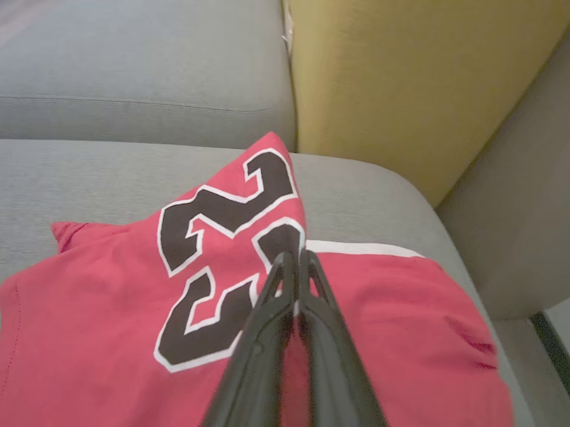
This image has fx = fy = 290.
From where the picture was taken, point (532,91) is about 0.42 m away.
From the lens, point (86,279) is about 0.20 m away.
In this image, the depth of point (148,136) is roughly 0.49 m.
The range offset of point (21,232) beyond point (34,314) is 0.06 m.
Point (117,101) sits 0.47 m from the camera.
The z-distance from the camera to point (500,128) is 0.47 m.
